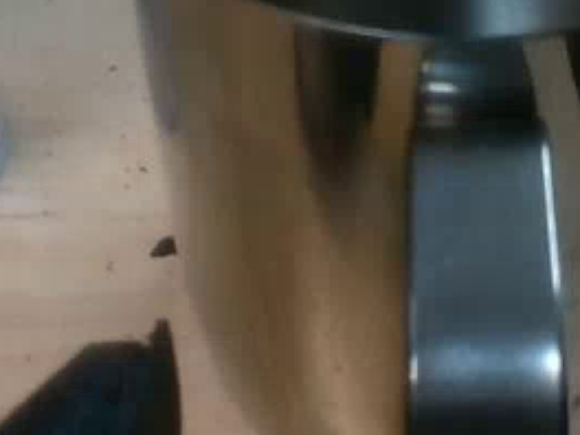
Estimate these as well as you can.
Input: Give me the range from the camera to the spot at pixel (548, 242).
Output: about 113 millimeters
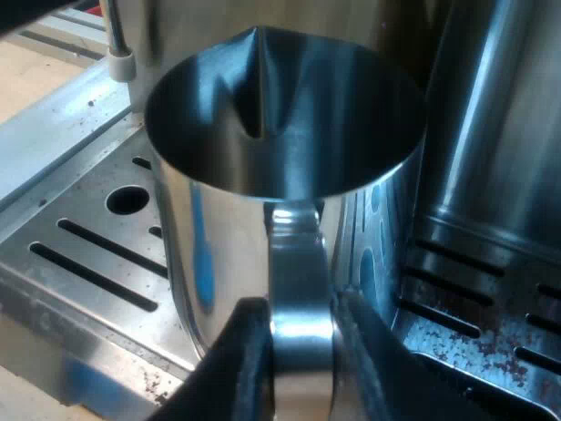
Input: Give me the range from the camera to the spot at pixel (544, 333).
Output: about 201 millimeters
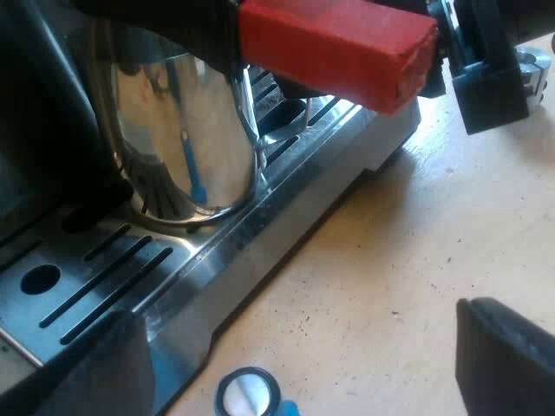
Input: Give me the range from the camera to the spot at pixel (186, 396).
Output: about 271 millimeters
